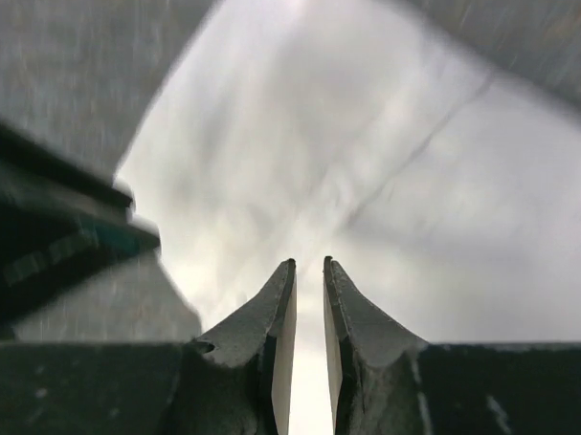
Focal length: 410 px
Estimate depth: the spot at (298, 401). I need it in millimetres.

approximately 222 mm

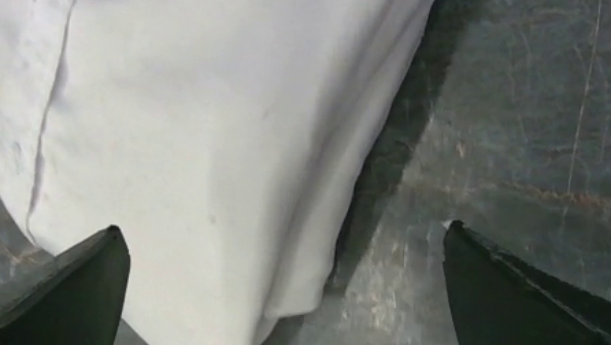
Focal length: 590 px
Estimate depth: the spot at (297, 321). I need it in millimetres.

approximately 222 mm

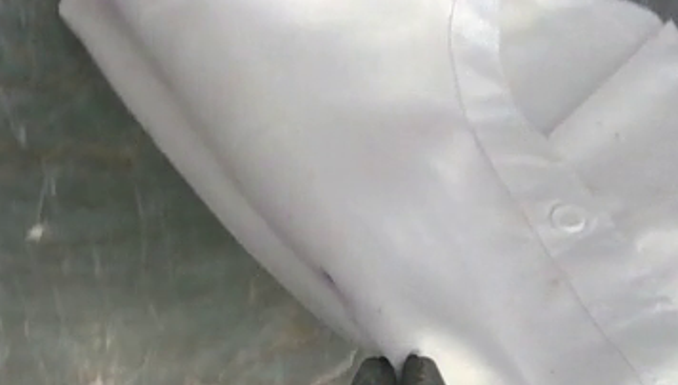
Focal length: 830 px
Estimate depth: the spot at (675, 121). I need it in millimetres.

approximately 321 mm

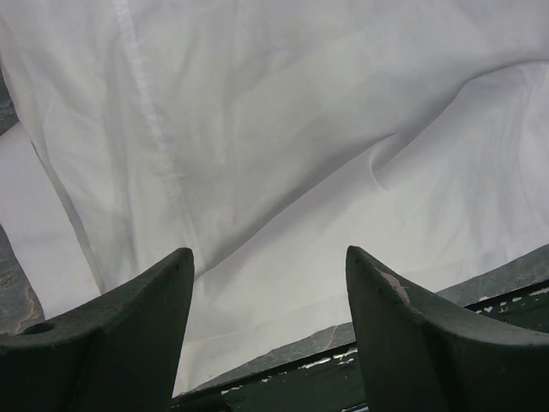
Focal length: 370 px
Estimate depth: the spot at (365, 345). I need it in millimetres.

approximately 115 mm

